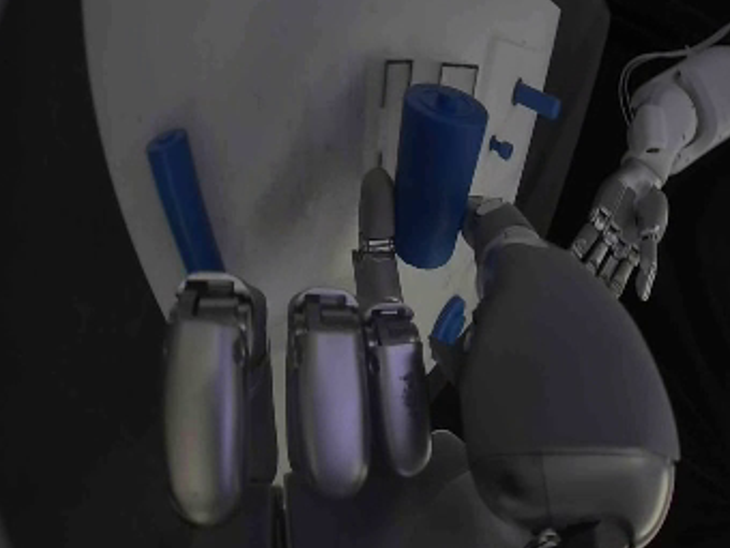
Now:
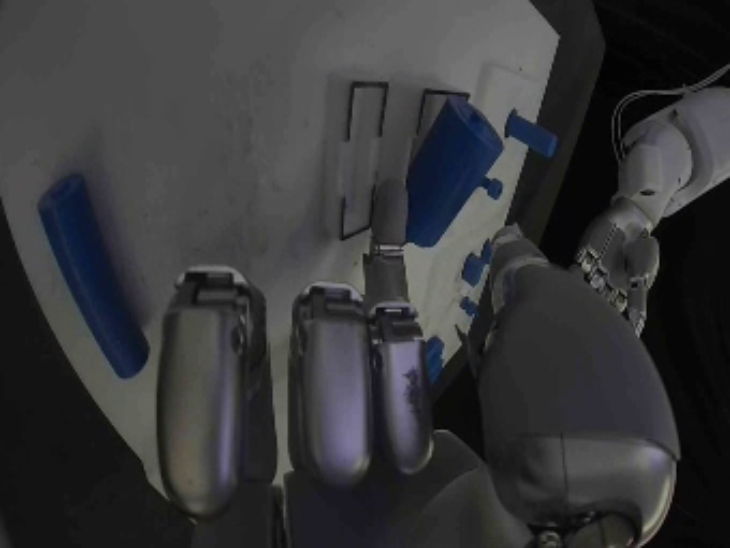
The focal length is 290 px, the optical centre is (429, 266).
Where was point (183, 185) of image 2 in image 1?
[258, 143]
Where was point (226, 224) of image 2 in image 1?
[290, 175]
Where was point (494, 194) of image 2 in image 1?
[505, 156]
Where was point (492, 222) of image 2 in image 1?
[507, 181]
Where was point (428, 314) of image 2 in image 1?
[450, 273]
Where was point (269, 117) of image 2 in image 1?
[323, 89]
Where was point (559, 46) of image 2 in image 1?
[561, 18]
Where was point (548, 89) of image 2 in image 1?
[553, 58]
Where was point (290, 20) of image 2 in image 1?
[336, 14]
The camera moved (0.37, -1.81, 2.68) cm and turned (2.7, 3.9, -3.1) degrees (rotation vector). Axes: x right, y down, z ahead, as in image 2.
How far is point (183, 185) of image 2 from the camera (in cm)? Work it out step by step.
Match in image 1: (258, 143)
Lens distortion: too large to triangulate
Estimated depth ≈ 6.8 cm
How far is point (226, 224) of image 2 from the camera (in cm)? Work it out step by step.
Match in image 1: (290, 175)
Lens distortion: too large to triangulate
Estimated depth ≈ 8.6 cm
